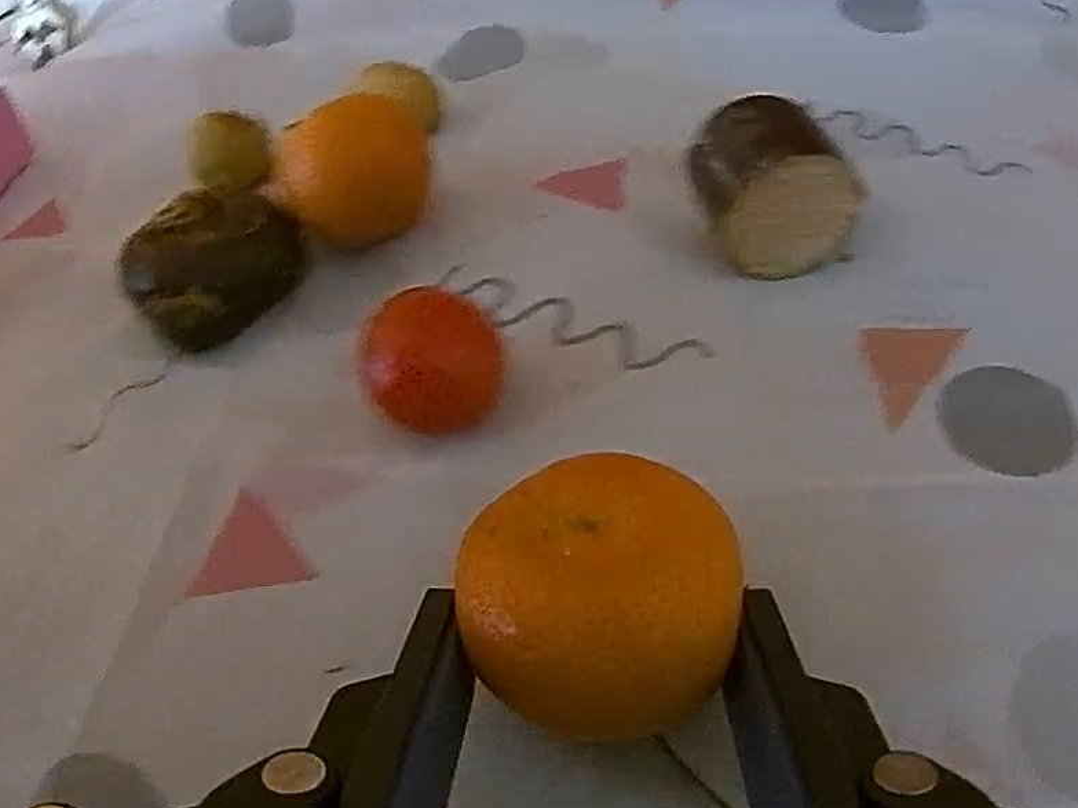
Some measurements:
<question>A shout from the camera bounces off each object. Which of the orange at pixel 599,596 or the red fruit at pixel 431,373 sends its echo back slower?</question>
<answer>The red fruit.</answer>
<question>If the arm carries something sideways from the red fruit at pixel 431,373 to the dark brown lumpy fruit at pixel 211,269, which direction does it move across the picture, right or left?</question>
<answer>Left.</answer>
<question>If a sideways scanning beam hits the dark brown lumpy fruit at pixel 211,269 after the red fruit at pixel 431,373, is it travelling toward the right or left?</question>
<answer>Left.</answer>
<question>With fake shallow focus locked on the nearest part of the scene, which of the dark brown lumpy fruit at pixel 211,269 or the orange at pixel 599,596 would look softer?</question>
<answer>The dark brown lumpy fruit.</answer>
